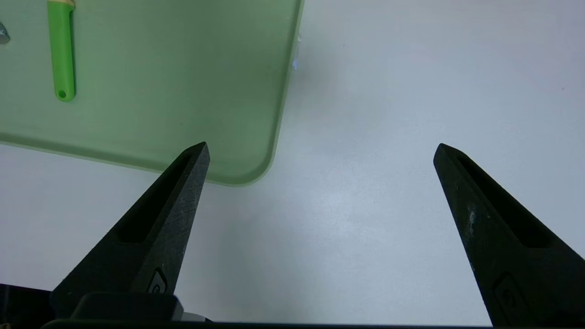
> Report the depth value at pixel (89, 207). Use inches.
Approximately 10.8 inches
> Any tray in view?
Yes
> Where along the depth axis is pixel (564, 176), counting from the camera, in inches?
Approximately 11.3 inches
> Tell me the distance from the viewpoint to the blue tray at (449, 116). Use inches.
Blue tray not visible
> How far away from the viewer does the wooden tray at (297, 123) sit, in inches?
Not in frame
